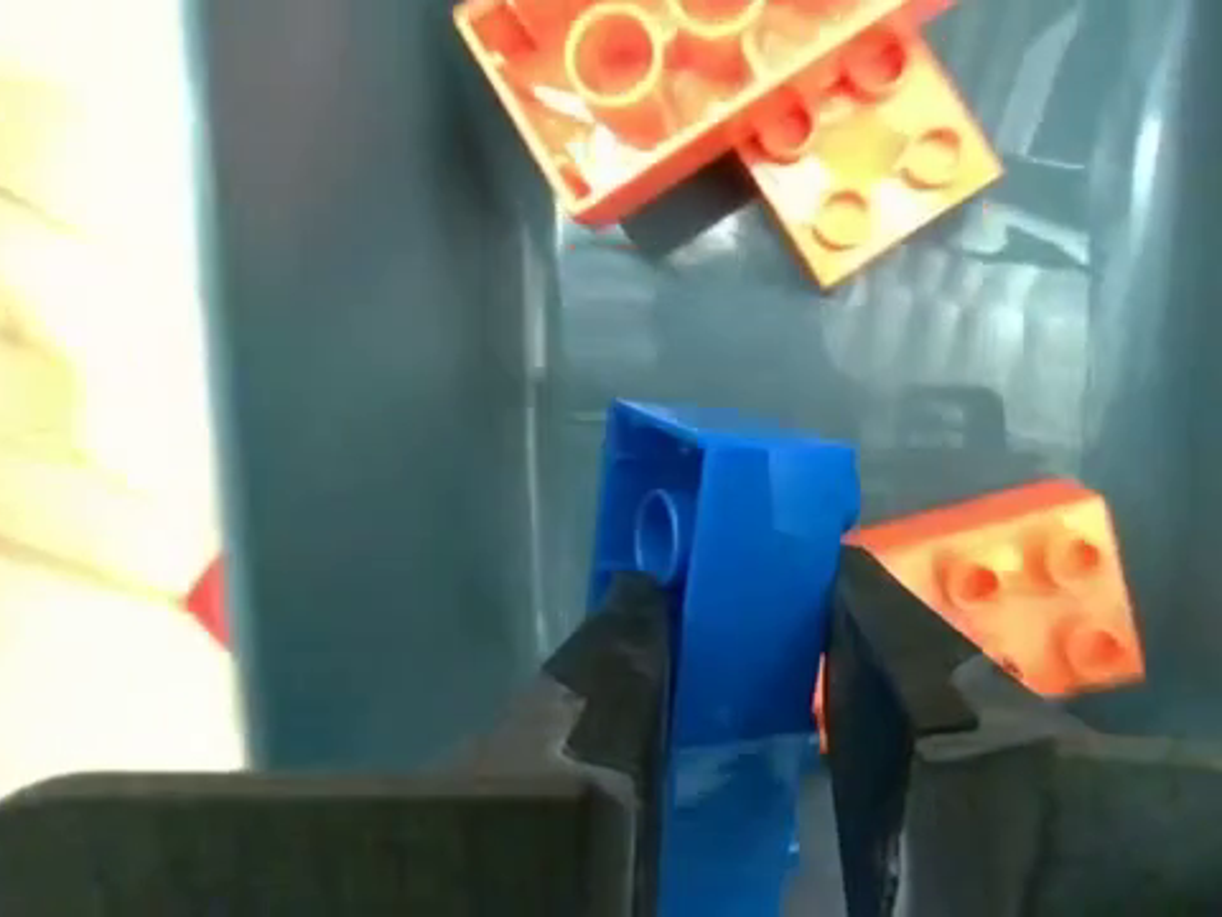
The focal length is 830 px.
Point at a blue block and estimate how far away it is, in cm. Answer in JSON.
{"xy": [731, 492], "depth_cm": 8.8}
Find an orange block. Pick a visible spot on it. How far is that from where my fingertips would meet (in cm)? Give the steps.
Where the fingertips would meet: at (704, 606), depth ≈ 10.9 cm
Orange block: at (866, 154), depth ≈ 12.6 cm
Ahead = object depth − fingertip depth = 12.6 − 10.9 = 1.7 cm
Right of the fingertips ≈ 2.7 cm
Down from the fingertips ≈ -6.6 cm
Distance = √(ahead² + right² + down²) = √(1.7² + 2.7² + (-6.6)²) = 7.3 cm
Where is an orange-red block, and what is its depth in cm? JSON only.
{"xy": [1004, 559], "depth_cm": 13.2}
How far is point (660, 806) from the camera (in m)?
0.082
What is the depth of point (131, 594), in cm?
18.2
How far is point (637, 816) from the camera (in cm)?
6.2
